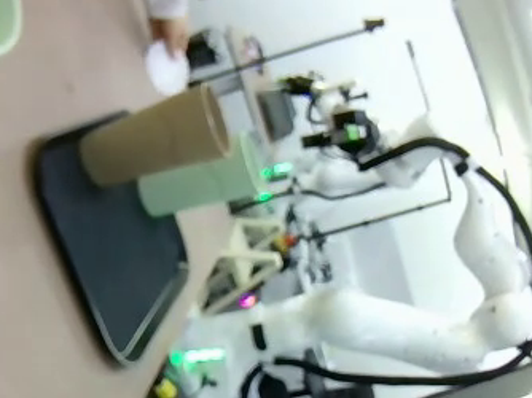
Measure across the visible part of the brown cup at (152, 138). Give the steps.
Actual size ≈ 6.8 cm
Endpoints: (143, 110), (162, 169)
Apparent size = sqrt((162 - 143)^2 + (169 - 110)^2) = 62 px
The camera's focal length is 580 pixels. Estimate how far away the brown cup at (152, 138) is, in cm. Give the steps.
Depth = focal length * actual size / apparent size = 580 * 6.8 / 62 = 63.6 cm
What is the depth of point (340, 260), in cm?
290.8
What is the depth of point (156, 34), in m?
1.01
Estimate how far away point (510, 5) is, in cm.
281.4
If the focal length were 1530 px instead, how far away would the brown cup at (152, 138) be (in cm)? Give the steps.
Depth = focal length * actual size / apparent size = 1530 * 6.8 / 62 = 167.8 cm
